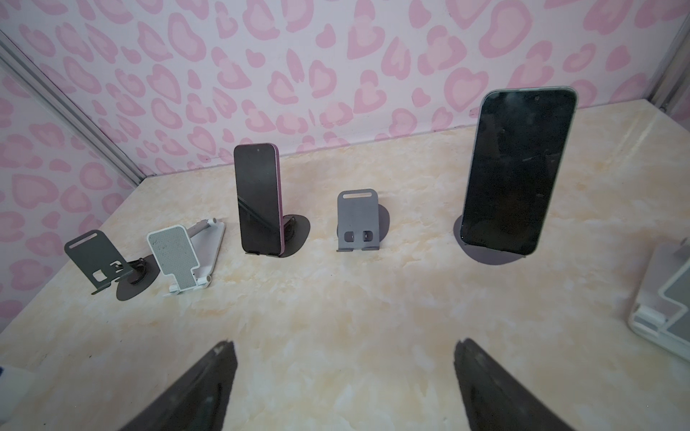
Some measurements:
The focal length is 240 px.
gripper to the tall phone seen at <525, 119> move?? left right up down fwd back
In centimeters, please.
Answer:
16.6 centimetres right, 6.3 centimetres up and 16.6 centimetres forward in the gripper frame.
How much more forward travel do the fingers need to be level with the grey stand seen at <362, 214> (centimeters)?
Answer:
24.1 centimetres or so.
The white stand seen at <185, 249>: nearer than 20 centimetres to the end effector's fingertips?
Answer:
no
How far do I shift left or right to line up with the grey stand seen at <362, 214> (centimeters)?
Answer:
3.1 centimetres right, more or less.
